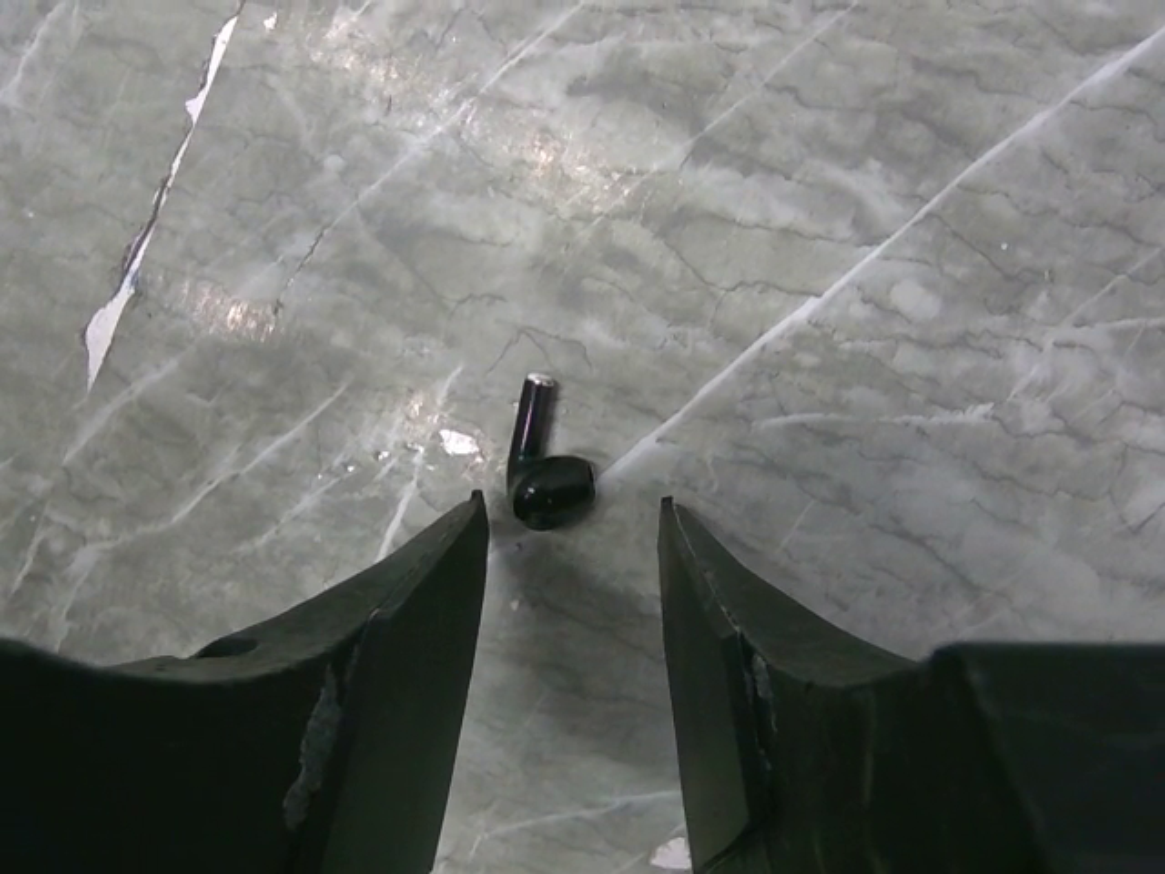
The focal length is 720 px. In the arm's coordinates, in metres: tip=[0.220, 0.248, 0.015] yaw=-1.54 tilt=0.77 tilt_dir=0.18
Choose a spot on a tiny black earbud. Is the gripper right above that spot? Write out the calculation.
Tiny black earbud: at (552, 490)
Where the gripper would land: (571, 521)
Error right in the picture ≈ -0.004 m
Error up in the picture ≈ 0.007 m
Picture right, in the arm's axes = (cos(yaw), sin(yaw)) = (cos(-1.54), sin(-1.54)) = (0.031, -1.000)
Picture up, in the arm's axes = (-sin(yaw), cos(yaw)) = (1.000, 0.031)
Move = error right * picture right + error up * picture up = -0.004 * (0.031, -1.000) + 0.007 * (1.000, 0.031) = (0.007, 0.004) m
New position = tip + move = (0.220, 0.248) + (0.007, 0.004) = (0.227, 0.252) m
Length of the move = sqrt(0.007^2 + 0.004^2) = 0.008 m
Lined up (within 0.02 m)? 0.008 < 0.02, so yes
